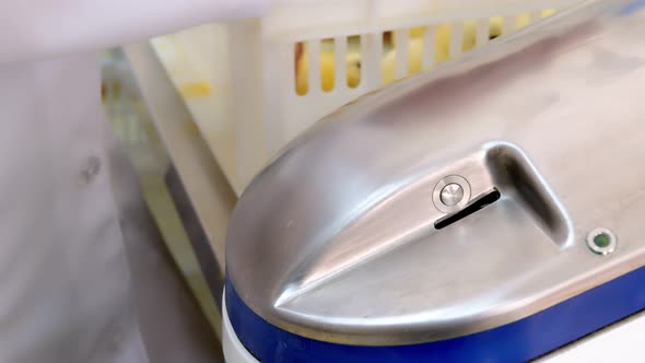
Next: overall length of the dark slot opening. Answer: 1.5 inches
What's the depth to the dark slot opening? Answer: 23.9 inches
